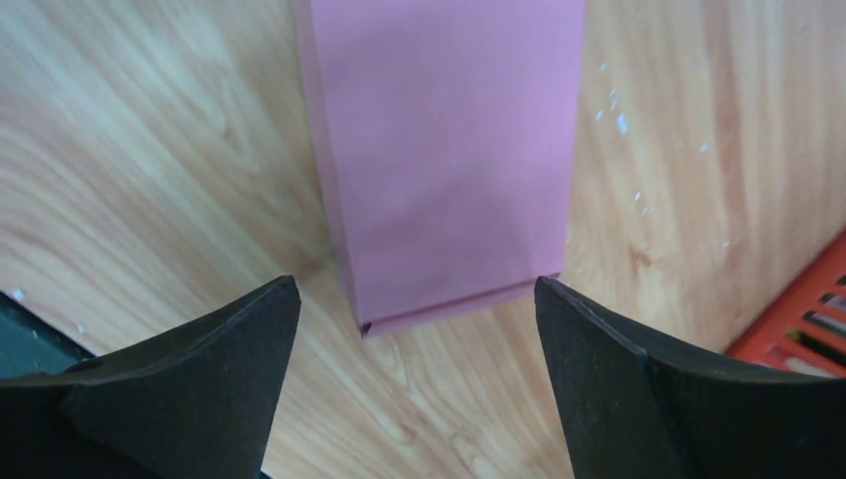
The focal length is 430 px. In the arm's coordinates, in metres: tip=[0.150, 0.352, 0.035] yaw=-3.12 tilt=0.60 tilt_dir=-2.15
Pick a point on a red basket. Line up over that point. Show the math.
Red basket: pixel (794, 338)
Where the gripper would land: (385, 265)
Gap right in the picture ≈ 0.248 m
Gap up in the picture ≈ -0.085 m
Picture right, in the arm's axes = (cos(yaw), sin(yaw)) = (cos(-3.12), sin(-3.12)) = (-1.000, -0.022)
Picture up, in the arm's axes = (-sin(yaw), cos(yaw)) = (0.022, -1.000)
Move = gap right × picture right + gap up × picture up = 0.248 × (-1.000, -0.022) + (-0.085) × (0.022, -1.000) = (-0.250, 0.080) m
Target = tip + move = (0.150, 0.352) + (-0.250, 0.080) = (-0.100, 0.432) m
Distance to move = √((-0.250)² + 0.080²) = 0.262 m
Lined up before the move (within 0.02 m)? 0.262 ≥ 0.02, so no
